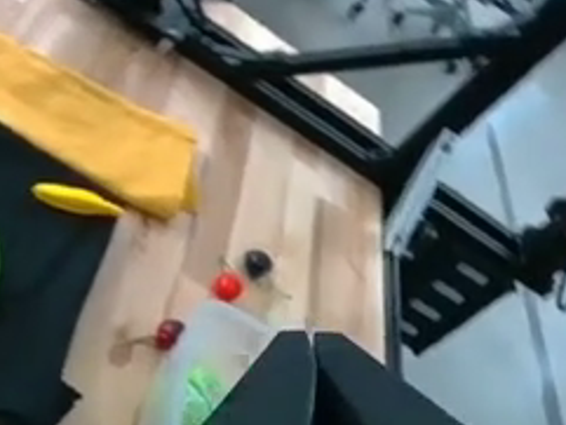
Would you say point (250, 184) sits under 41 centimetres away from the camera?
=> no
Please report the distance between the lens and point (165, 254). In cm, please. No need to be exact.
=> ~63 centimetres
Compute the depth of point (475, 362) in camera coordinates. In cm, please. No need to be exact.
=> ~248 centimetres
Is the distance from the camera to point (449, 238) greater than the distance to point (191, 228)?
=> yes
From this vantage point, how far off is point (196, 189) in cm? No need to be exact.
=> ~70 centimetres
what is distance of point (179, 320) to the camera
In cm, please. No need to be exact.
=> ~59 centimetres
